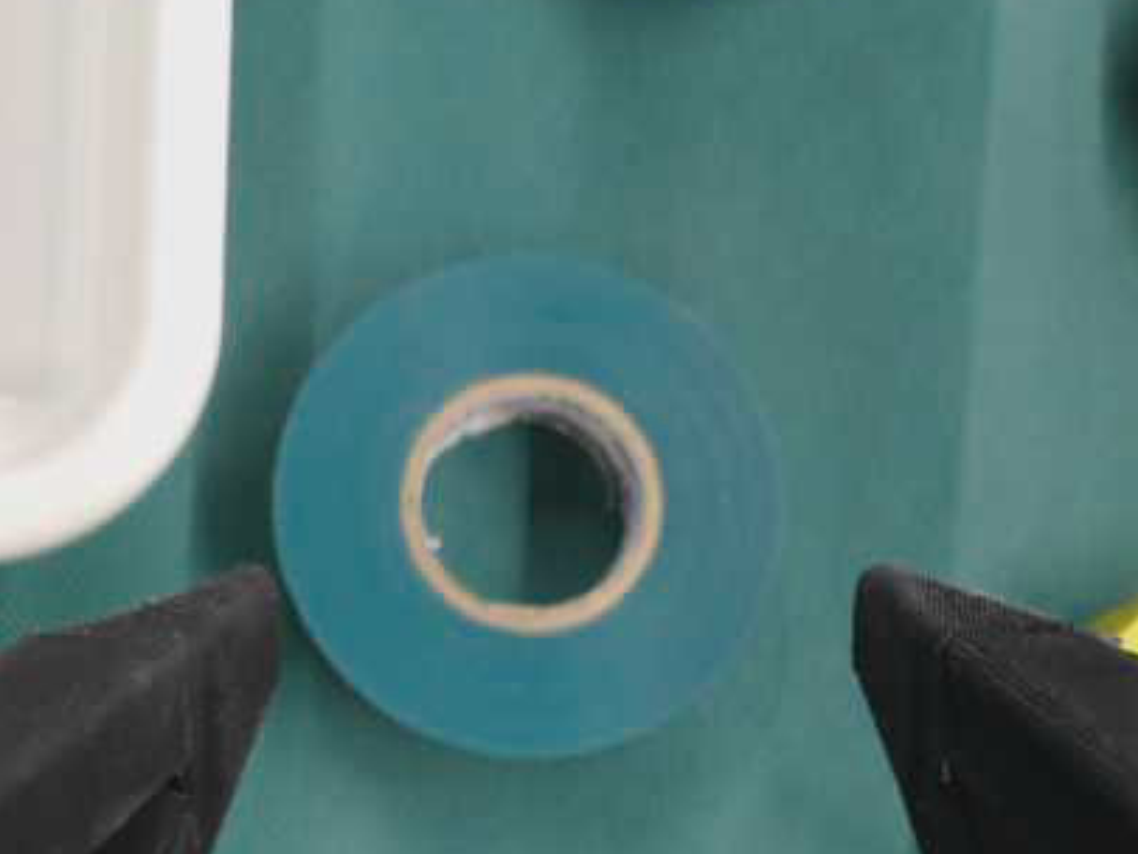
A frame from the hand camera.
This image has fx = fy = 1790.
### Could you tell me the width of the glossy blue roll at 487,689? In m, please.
In reality, the glossy blue roll at 487,689 is 0.071 m wide.

